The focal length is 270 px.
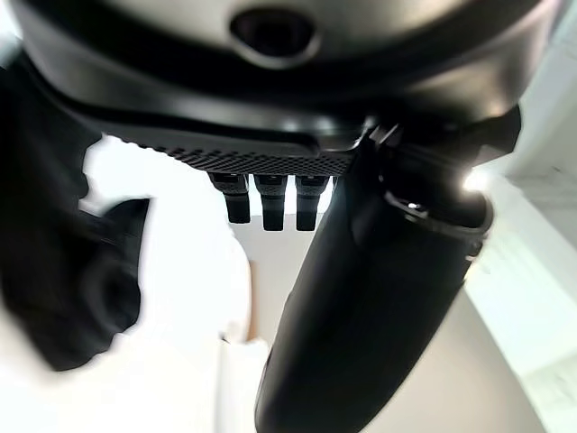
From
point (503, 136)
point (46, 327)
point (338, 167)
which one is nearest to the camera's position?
point (503, 136)

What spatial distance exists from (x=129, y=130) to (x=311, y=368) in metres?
0.087

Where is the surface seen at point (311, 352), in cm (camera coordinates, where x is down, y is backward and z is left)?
(4.1, -9.0, -0.3)

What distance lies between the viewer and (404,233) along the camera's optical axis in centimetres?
6.9

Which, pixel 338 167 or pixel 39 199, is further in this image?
pixel 39 199

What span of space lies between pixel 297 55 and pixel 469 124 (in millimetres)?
41

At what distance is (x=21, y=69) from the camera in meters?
0.200

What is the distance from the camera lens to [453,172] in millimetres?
68

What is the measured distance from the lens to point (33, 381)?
217 millimetres

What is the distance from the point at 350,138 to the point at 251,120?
0.024m

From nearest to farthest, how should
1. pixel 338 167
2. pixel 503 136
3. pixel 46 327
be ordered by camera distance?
pixel 503 136
pixel 338 167
pixel 46 327

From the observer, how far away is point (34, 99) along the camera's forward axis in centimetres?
21.0

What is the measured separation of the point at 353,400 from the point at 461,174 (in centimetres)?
8.1

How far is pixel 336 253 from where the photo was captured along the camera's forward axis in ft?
0.260

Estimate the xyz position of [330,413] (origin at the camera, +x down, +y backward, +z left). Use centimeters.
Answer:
(6.7, -9.8, -1.0)

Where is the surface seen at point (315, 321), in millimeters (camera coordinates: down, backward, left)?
(30, -87, -5)

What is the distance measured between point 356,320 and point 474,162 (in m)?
0.052

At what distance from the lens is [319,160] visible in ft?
0.281

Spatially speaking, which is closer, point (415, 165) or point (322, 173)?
point (415, 165)

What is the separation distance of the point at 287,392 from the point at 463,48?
10.9cm

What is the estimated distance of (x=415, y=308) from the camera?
0.076 m

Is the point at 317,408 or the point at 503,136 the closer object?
the point at 503,136

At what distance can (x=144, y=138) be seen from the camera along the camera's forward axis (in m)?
0.066
